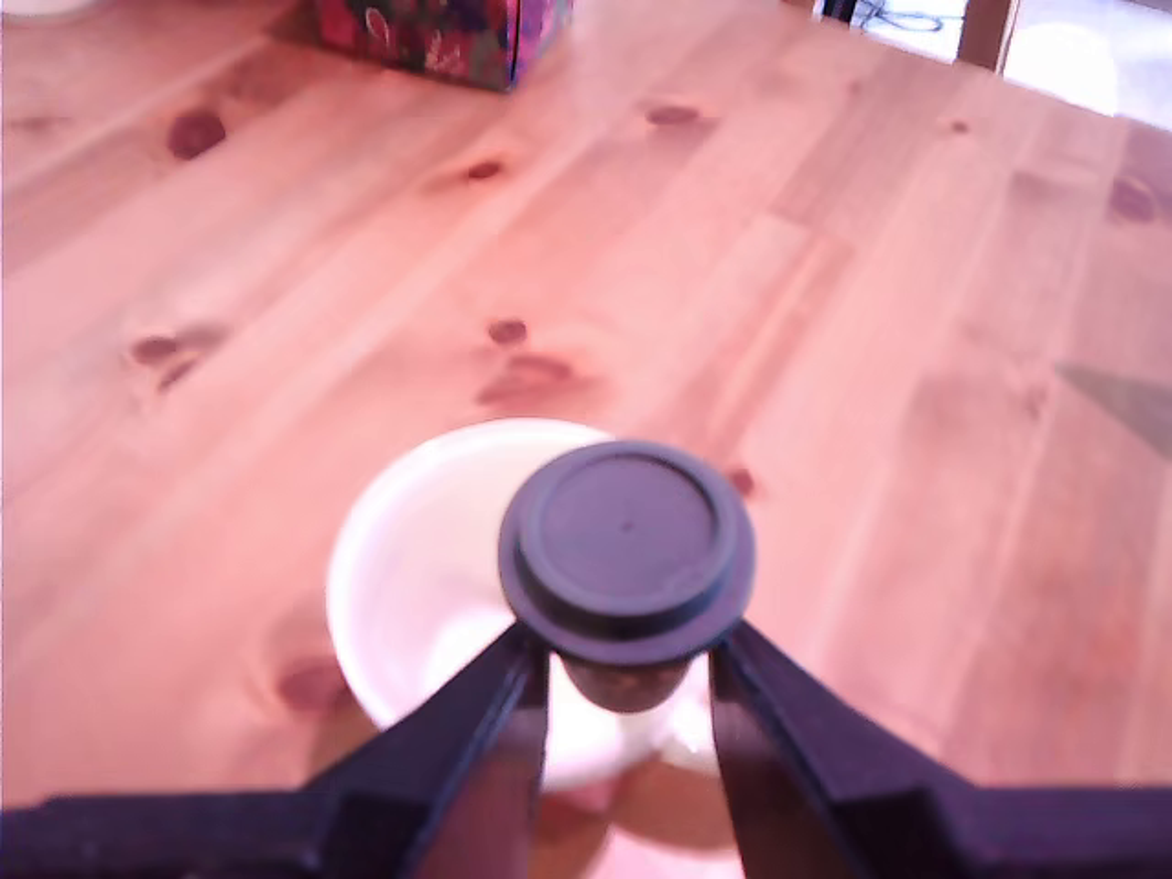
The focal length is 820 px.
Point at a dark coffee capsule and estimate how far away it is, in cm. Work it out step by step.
Position in the image: (625, 544)
Edge pixels: (497, 555), (755, 555)
Size in pixels = 755 - 497 = 258 px
Actual size: about 3.3 cm
Distance = focal length * actual size / size in pixels = 820 * 3.3 / 258 = 10.5 cm
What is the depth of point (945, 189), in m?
0.405
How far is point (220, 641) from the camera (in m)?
0.242
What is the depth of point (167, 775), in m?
0.219
